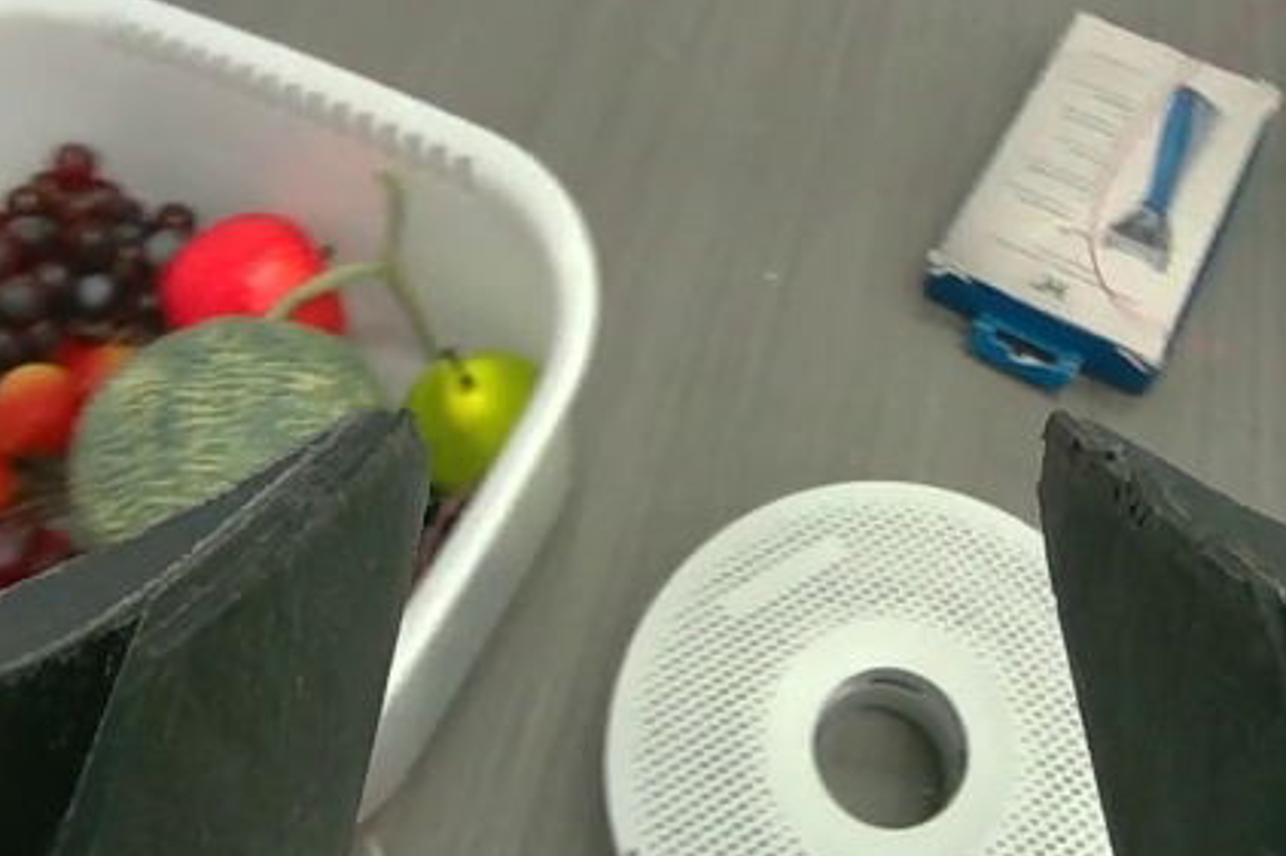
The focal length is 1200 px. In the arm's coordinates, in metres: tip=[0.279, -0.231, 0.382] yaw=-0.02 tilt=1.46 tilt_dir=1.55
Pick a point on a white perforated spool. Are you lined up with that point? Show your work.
White perforated spool: pixel (690, 775)
Where the gripper would land if lowered straight down: (771, 837)
Gap right in the image ≈ -0.027 m
Gap up in the image ≈ 0.019 m
Image right, in the arm's axes = (cos(yaw), sin(yaw)) = (cos(-0.02), sin(-0.02)) = (1.000, -0.020)
Image up, in the arm's axes = (-sin(yaw), cos(yaw)) = (0.020, 1.000)
Move = gap right * image right + gap up * image up = -0.027 * (1.000, -0.020) + 0.019 * (0.020, 1.000) = (-0.027, 0.020) m
New position = tip + move = (0.279, -0.231) + (-0.027, 0.020) = (0.252, -0.211) m
Length of the move = sqrt((-0.027)^2 + 0.020^2) = 0.034 m
Lined up (within 0.02 m)? 0.034 >= 0.02, so no
